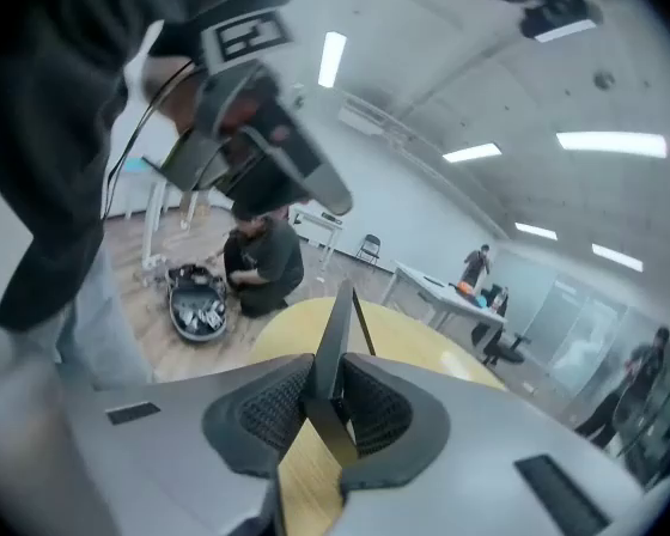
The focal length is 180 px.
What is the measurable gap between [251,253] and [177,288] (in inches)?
20.66

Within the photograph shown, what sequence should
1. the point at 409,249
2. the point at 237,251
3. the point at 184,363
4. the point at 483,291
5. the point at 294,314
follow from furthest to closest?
the point at 409,249
the point at 483,291
the point at 237,251
the point at 184,363
the point at 294,314

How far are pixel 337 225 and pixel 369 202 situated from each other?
200.9 cm

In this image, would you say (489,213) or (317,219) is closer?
(317,219)

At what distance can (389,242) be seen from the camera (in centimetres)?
465.0

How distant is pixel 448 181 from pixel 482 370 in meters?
4.656

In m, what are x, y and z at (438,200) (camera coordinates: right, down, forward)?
(2.814, -1.824, 4.378)

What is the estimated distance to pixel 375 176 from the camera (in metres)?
4.074

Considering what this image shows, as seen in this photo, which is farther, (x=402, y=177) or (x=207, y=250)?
(x=402, y=177)

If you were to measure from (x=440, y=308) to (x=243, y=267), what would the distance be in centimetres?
129.2

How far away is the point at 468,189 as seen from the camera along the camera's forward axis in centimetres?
392.2

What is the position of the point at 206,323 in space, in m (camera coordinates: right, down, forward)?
(-0.724, 0.318, 0.871)

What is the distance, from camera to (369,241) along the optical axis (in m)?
4.453

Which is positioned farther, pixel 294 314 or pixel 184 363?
pixel 184 363

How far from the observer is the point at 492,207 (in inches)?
161.32

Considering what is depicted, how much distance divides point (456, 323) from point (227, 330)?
3840mm

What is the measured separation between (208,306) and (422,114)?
4.637 m

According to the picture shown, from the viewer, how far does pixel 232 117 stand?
9.1 cm

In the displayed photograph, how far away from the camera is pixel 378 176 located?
407.7cm

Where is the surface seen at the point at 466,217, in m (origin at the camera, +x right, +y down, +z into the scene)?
(3.855, -1.480, 4.574)

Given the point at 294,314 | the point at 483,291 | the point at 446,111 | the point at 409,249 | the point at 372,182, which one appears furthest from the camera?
the point at 409,249

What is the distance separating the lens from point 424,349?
0.395m

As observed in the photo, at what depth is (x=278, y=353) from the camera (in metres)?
0.234
